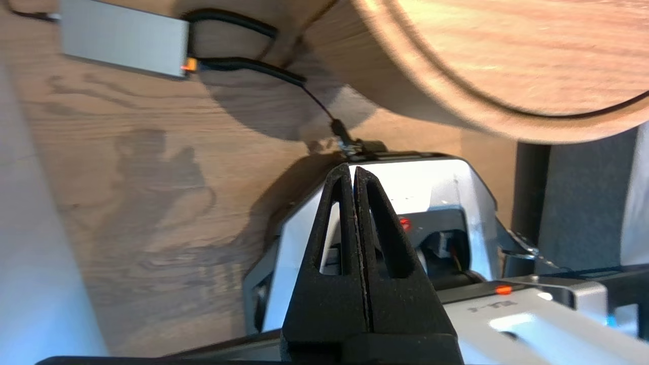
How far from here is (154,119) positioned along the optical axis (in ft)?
2.22

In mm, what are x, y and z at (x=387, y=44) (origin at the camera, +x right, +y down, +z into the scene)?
(37, -83, 191)

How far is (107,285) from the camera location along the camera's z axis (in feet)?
2.41

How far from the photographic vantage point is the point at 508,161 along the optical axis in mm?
976

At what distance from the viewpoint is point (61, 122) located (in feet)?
2.06

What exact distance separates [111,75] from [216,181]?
28.5 cm

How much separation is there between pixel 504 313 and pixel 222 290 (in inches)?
25.57

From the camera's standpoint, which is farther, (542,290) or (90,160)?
(90,160)

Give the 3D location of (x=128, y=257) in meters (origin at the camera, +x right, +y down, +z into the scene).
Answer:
(-0.437, 0.159, 0.732)

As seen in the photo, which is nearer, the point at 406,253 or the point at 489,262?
the point at 406,253

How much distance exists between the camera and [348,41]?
0.743 ft

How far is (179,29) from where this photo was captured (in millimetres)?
607

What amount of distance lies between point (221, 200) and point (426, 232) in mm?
454

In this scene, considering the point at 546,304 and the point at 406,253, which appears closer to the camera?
the point at 406,253

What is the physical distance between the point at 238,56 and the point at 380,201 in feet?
2.23

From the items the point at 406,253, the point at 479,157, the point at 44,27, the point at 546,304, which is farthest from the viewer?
the point at 479,157

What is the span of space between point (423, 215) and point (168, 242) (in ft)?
1.84

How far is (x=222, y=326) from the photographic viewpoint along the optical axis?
0.83 metres

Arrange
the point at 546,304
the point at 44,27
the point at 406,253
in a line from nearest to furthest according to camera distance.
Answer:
the point at 406,253, the point at 546,304, the point at 44,27

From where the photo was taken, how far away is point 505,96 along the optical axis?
222 mm

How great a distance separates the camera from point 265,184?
77.9 cm

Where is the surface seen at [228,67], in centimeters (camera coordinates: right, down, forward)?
(-20.1, -24.8, 68.7)

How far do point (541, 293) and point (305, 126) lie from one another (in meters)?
0.55
